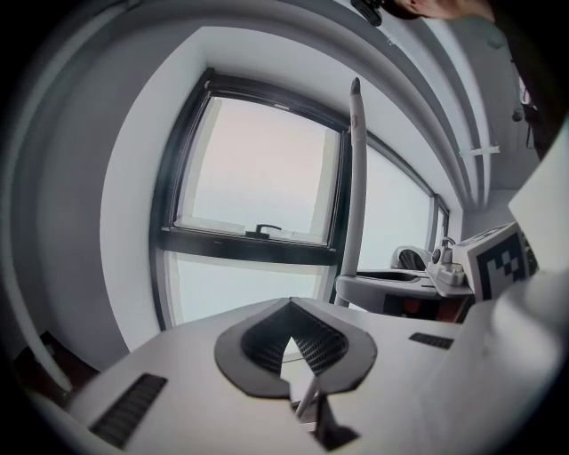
The spot at pixel column 279, row 190 is how far from the camera?
1) 143.7 centimetres
2) 66.4 centimetres
3) 97.7 centimetres
2)
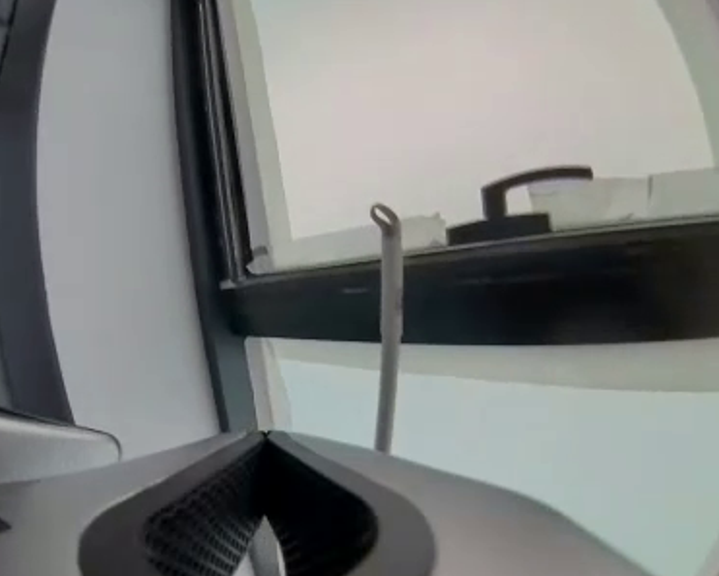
The spot at pixel column 105, row 212 is how far from the camera?
1) 32.6 centimetres
2) 18.5 centimetres
1)
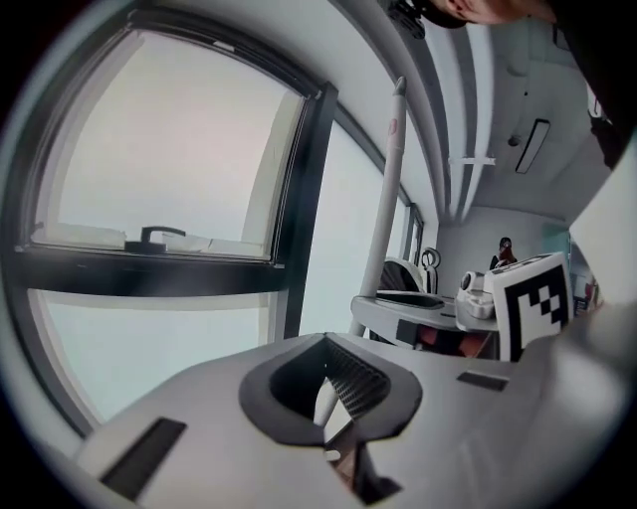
The spot at pixel column 276, row 185 is how far from the camera?
1) 86.0 centimetres
2) 30.1 centimetres
3) 50.9 centimetres
3)
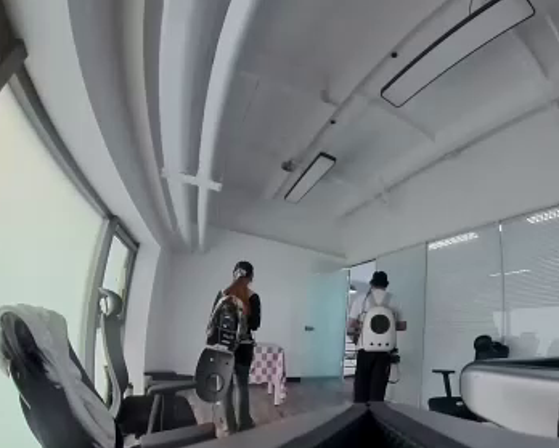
The spot at pixel column 159, row 304 is how far from the camera?
1) 310.1 centimetres
2) 179.9 centimetres
3) 60.6 centimetres
4) 104.4 centimetres
1)
